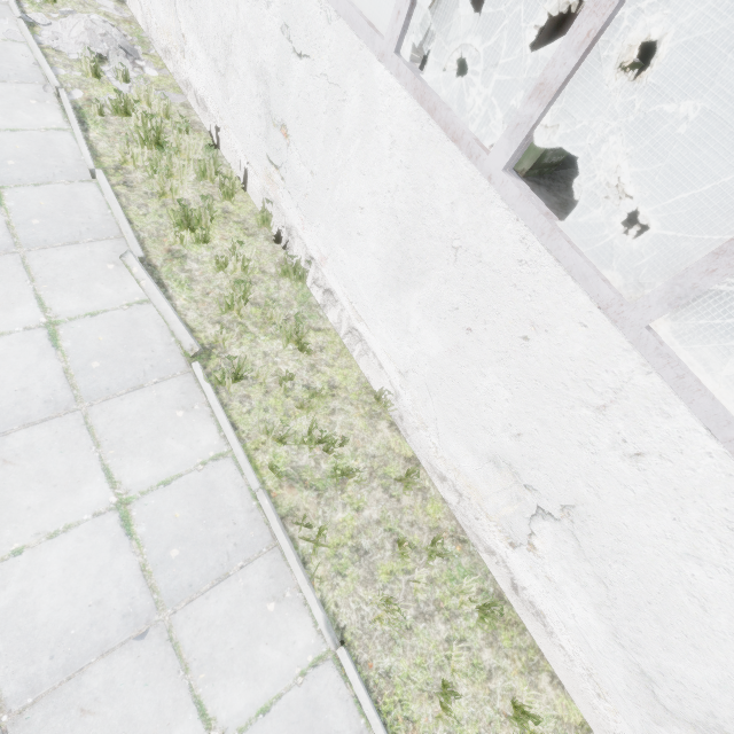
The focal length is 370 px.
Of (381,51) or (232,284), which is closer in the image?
(381,51)

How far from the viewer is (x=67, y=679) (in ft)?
8.56

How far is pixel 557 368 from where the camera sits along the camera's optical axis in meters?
2.56

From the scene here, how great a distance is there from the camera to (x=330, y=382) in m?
4.46

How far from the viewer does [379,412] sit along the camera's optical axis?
450 cm

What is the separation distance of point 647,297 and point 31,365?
4954mm

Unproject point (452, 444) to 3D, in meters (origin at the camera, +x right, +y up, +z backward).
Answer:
(0.88, -0.80, -3.78)

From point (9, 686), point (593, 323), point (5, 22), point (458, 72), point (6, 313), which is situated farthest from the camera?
point (458, 72)

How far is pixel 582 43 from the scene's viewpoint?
1876mm

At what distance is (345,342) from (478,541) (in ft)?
9.16

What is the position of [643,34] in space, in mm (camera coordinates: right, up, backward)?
(5917, 7093, -7840)

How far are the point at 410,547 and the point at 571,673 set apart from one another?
1982 millimetres

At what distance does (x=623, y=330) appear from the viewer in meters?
2.19

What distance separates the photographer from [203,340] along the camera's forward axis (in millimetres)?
4172

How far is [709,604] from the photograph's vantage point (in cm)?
231

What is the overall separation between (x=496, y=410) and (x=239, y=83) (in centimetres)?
500

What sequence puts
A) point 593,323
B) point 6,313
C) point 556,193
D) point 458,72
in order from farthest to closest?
point 556,193 → point 458,72 → point 6,313 → point 593,323

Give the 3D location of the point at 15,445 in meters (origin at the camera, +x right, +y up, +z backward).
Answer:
(-3.01, -0.67, -3.14)

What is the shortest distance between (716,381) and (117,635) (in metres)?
8.40

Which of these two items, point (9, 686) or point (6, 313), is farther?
point (6, 313)

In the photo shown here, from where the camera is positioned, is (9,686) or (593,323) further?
(9,686)

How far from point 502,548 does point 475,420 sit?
56.7 inches

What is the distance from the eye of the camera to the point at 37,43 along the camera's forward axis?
5.52 m
